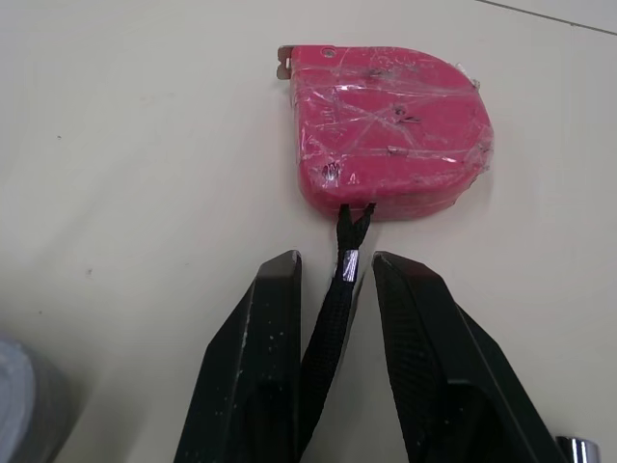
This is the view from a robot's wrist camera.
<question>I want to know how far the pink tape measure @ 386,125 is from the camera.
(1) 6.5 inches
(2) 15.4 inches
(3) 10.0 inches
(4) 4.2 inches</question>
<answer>(4)</answer>
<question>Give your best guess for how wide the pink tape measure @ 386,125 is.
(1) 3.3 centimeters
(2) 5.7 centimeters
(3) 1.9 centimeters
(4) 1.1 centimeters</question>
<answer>(2)</answer>
